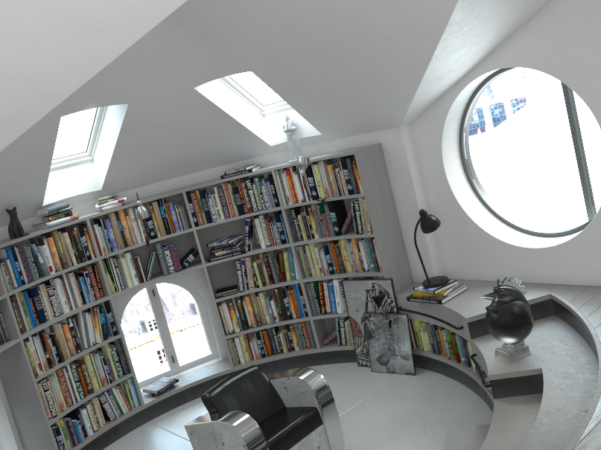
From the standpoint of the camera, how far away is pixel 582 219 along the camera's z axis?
22.1 meters

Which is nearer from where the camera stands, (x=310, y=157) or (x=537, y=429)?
(x=537, y=429)

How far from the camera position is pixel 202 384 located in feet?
22.0

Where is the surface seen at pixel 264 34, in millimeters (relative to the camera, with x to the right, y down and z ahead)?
(-256, -1337, 4583)

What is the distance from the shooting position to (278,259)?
677 centimetres

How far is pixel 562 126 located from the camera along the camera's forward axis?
23409mm

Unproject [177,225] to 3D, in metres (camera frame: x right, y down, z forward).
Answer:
(-1.20, 0.00, 6.52)

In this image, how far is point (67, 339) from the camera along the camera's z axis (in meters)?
5.97

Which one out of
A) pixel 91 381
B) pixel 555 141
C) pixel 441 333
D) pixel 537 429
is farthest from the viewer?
pixel 555 141

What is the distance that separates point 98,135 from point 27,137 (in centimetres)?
108

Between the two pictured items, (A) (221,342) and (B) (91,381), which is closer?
(B) (91,381)

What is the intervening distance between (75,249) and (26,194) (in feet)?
2.22

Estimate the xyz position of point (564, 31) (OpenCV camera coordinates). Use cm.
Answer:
(187, -137, 455)

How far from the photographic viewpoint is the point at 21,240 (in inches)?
223

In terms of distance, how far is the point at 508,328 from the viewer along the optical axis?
4.41 m

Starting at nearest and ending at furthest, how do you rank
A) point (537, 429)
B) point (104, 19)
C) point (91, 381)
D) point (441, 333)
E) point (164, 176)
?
point (104, 19) < point (537, 429) < point (441, 333) < point (91, 381) < point (164, 176)

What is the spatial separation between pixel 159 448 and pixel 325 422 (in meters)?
1.82

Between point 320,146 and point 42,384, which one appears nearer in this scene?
point 42,384

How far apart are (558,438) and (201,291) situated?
4239 millimetres

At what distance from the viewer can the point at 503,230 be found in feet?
18.5

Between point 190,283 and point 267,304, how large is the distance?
874 mm

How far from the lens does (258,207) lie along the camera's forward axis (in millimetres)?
6540

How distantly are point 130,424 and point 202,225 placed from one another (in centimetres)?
198
